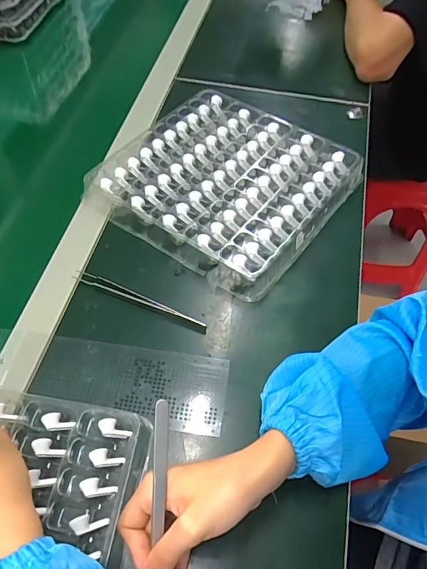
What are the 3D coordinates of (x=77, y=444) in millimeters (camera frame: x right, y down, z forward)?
(-114, 135, 323)

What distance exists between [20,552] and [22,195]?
2.940 feet

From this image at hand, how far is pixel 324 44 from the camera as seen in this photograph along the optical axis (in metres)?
0.770

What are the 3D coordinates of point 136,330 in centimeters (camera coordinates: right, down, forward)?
(-7.8, 5.0, 41.4)

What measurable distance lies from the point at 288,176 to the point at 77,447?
0.402 metres

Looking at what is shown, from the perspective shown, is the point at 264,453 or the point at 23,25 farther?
the point at 23,25

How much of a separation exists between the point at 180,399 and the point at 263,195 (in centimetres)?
26.9

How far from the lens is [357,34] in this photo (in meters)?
0.682

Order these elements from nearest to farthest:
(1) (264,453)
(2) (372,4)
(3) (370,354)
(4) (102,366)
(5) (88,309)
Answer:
(1) (264,453) → (3) (370,354) → (4) (102,366) → (5) (88,309) → (2) (372,4)

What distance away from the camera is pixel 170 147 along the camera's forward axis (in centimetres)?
57.7

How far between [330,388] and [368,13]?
598mm

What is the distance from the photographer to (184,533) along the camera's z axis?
0.767 ft

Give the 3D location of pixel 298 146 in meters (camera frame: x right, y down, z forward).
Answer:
(0.104, -0.161, 0.554)

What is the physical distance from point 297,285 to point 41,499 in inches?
12.65

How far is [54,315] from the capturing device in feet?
1.374

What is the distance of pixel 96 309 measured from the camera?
1.421 feet

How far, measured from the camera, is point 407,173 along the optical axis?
3.444 ft

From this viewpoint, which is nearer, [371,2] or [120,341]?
[120,341]

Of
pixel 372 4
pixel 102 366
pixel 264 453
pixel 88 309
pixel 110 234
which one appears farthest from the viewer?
pixel 372 4

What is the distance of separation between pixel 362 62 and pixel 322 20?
6.85 inches

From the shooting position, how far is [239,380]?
38.5 cm

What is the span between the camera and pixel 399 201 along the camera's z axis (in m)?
1.133

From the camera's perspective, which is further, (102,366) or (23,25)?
(23,25)
